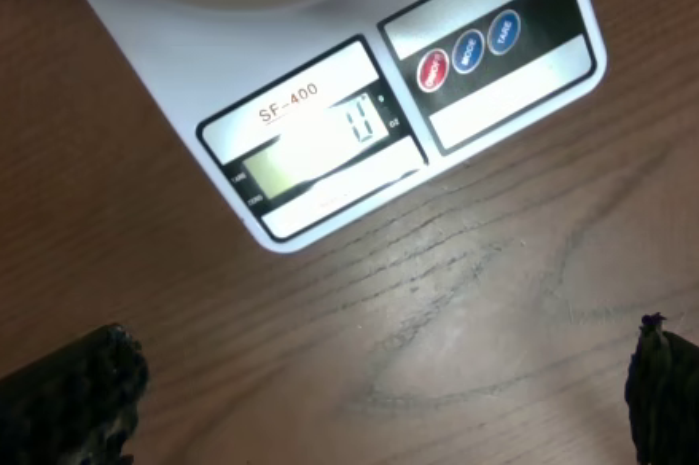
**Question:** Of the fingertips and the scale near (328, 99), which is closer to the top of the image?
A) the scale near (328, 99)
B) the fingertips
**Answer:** A

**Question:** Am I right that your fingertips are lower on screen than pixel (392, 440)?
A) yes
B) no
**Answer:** B

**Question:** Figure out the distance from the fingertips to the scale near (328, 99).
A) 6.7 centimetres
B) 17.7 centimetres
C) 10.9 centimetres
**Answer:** C

